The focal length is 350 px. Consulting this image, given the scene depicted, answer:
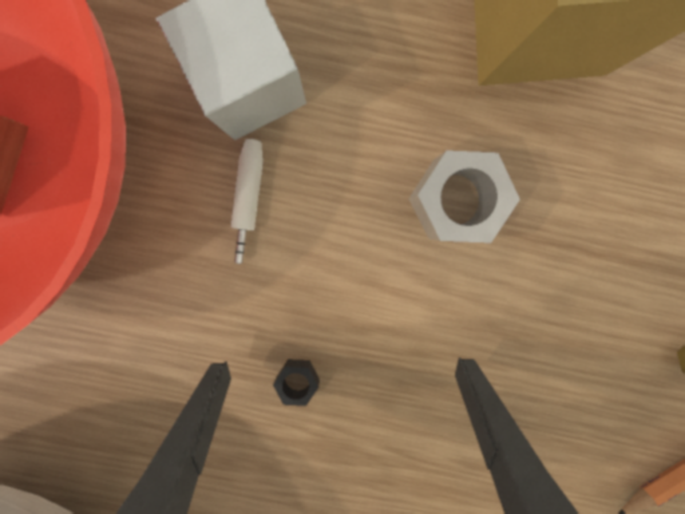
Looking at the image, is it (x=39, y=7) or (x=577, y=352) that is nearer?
(x=39, y=7)

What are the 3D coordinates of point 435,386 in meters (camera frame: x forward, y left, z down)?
(0.151, -0.040, 0.055)

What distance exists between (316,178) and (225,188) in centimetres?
3.7

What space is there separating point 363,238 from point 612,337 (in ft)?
0.374

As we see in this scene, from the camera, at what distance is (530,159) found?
0.469 ft

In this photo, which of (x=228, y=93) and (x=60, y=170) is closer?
(x=228, y=93)

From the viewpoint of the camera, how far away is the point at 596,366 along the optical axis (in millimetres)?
151

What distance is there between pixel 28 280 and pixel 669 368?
25.8 centimetres

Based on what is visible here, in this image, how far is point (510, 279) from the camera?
5.79 inches

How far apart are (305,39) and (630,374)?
194 mm

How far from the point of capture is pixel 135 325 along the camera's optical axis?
14.7 centimetres

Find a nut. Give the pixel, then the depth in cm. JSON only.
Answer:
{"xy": [296, 394], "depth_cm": 14.6}

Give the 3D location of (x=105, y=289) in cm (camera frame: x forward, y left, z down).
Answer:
(14.5, 9.8, 1.4)

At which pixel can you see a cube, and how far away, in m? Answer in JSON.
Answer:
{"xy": [234, 62], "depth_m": 0.108}

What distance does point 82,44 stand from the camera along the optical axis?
4.63 inches

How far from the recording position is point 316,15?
0.137 metres

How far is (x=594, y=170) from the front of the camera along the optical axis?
5.65 inches

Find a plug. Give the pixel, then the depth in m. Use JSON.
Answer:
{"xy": [246, 194], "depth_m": 0.134}

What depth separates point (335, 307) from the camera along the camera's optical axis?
5.79 inches
